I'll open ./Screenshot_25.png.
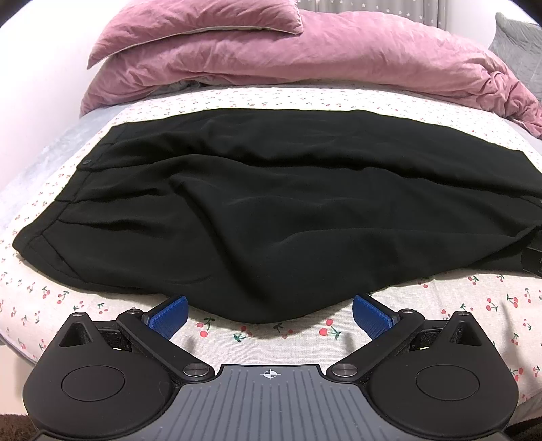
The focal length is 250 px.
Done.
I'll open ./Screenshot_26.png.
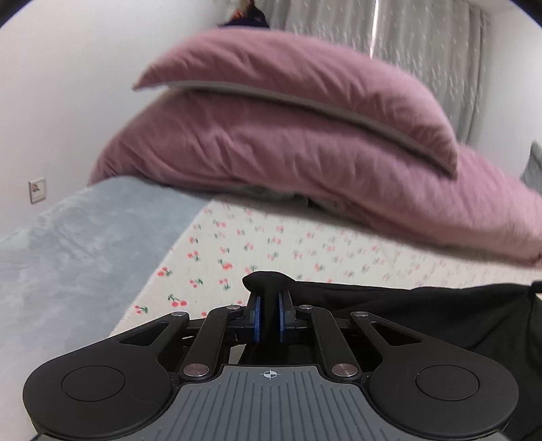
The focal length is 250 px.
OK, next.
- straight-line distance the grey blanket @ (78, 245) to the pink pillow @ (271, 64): 38.1cm
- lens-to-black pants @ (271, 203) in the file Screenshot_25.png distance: 24.2cm
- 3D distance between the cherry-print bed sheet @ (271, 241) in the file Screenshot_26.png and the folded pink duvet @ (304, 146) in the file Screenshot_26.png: 16.5cm
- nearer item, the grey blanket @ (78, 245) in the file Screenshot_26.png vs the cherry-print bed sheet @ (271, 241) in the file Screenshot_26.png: the grey blanket
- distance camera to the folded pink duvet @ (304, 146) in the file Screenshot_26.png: 38.3cm
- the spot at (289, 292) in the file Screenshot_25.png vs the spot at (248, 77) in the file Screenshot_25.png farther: the spot at (248, 77) in the file Screenshot_25.png
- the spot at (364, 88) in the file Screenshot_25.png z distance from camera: 56.3cm
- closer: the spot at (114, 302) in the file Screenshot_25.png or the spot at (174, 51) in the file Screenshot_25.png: the spot at (114, 302) in the file Screenshot_25.png
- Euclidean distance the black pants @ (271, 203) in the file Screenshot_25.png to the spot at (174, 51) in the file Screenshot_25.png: 59.6cm
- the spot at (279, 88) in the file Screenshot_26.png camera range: 36.2cm
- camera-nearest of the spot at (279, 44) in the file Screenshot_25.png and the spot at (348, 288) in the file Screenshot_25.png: the spot at (348, 288) in the file Screenshot_25.png
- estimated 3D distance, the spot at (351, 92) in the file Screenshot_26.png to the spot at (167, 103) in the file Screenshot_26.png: 34.3cm
